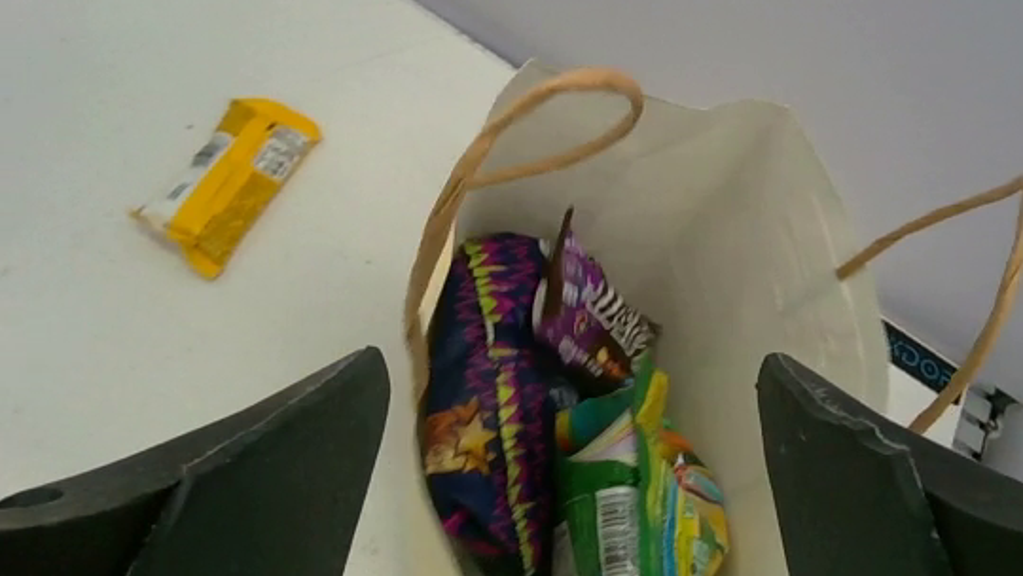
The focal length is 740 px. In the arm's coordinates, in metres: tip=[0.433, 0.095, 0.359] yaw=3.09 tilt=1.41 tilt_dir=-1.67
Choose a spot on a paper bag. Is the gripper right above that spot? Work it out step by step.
Paper bag: at (756, 230)
Where the gripper would land: (457, 543)
Error right in the picture ≈ 0.113 m
Error up in the picture ≈ 0.134 m
Picture right, in the arm's axes = (cos(yaw), sin(yaw)) = (cos(3.09), sin(3.09)) = (-0.999, 0.052)
Picture up, in the arm's axes = (-sin(yaw), cos(yaw)) = (-0.052, -0.999)
Move = error right × picture right + error up × picture up = 0.113 × (-0.999, 0.052) + 0.134 × (-0.052, -0.999) = (-0.120, -0.128) m
Target = tip + move = (0.433, 0.095) + (-0.120, -0.128) = (0.313, -0.033) m
Distance to move = √((-0.120)² + (-0.128)²) = 0.175 m
Lined up (within 0.02 m)? 0.175 ≥ 0.02, so no
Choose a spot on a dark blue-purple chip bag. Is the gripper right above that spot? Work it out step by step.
Dark blue-purple chip bag: at (484, 391)
Where the gripper would land: (457, 543)
Error right in the picture ≈ 0.002 m
Error up in the picture ≈ 0.059 m
Picture right, in the arm's axes = (cos(yaw), sin(yaw)) = (cos(3.09), sin(3.09)) = (-0.999, 0.052)
Picture up, in the arm's axes = (-sin(yaw), cos(yaw)) = (-0.052, -0.999)
Move = error right × picture right + error up × picture up = 0.002 × (-0.999, 0.052) + 0.059 × (-0.052, -0.999) = (-0.005, -0.059) m
Target = tip + move = (0.433, 0.095) + (-0.005, -0.059) = (0.428, 0.036) m
Distance to move = √((-0.005)² + (-0.059)²) = 0.059 m
Lined up (within 0.02 m)? 0.059 ≥ 0.02, so no
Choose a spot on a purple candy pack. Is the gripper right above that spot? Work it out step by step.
Purple candy pack: at (595, 307)
Where the gripper would land: (457, 543)
Error right in the picture ≈ 0.051 m
Error up in the picture ≈ 0.110 m
Picture right, in the arm's axes = (cos(yaw), sin(yaw)) = (cos(3.09), sin(3.09)) = (-0.999, 0.052)
Picture up, in the arm's axes = (-sin(yaw), cos(yaw)) = (-0.052, -0.999)
Move = error right × picture right + error up × picture up = 0.051 × (-0.999, 0.052) + 0.110 × (-0.052, -0.999) = (-0.057, -0.107) m
Target = tip + move = (0.433, 0.095) + (-0.057, -0.107) = (0.376, -0.012) m
Distance to move = √((-0.057)² + (-0.107)²) = 0.121 m
Lined up (within 0.02 m)? 0.121 ≥ 0.02, so no
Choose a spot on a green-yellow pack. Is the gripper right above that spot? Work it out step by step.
Green-yellow pack: at (645, 520)
Where the gripper would land: (457, 543)
Error right in the picture ≈ 0.062 m
Error up in the picture ≈ 0.003 m
Picture right, in the arm's axes = (cos(yaw), sin(yaw)) = (cos(3.09), sin(3.09)) = (-0.999, 0.052)
Picture up, in the arm's axes = (-sin(yaw), cos(yaw)) = (-0.052, -0.999)
Move = error right × picture right + error up × picture up = 0.062 × (-0.999, 0.052) + 0.003 × (-0.052, -0.999) = (-0.062, 0.000) m
Target = tip + move = (0.433, 0.095) + (-0.062, 0.000) = (0.371, 0.095) m
Distance to move = √((-0.062)² + 0.000²) = 0.062 m
Lined up (within 0.02 m)? 0.062 ≥ 0.02, so no
